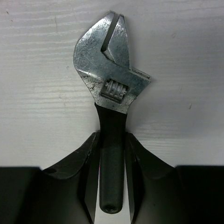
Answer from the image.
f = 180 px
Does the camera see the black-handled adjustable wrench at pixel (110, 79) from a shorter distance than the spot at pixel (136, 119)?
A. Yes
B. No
A

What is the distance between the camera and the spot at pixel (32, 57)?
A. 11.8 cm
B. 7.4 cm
A

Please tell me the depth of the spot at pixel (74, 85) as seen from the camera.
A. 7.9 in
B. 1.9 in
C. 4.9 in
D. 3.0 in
C

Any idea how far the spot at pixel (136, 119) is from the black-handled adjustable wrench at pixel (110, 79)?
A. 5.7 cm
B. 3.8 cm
B

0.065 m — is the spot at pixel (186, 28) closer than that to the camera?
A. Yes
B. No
B

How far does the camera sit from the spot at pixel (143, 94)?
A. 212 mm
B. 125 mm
B

